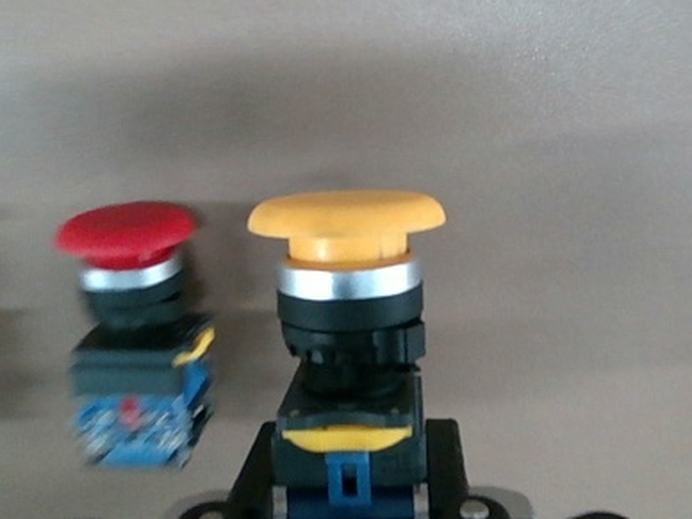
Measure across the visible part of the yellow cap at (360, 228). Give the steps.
Physical size ≈ 3.8 cm
Edge pixels: (250, 228), (430, 228)
Size in the image = 430 − 250 = 180 px
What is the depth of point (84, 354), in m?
0.208
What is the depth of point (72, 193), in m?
0.225
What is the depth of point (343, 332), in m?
0.130
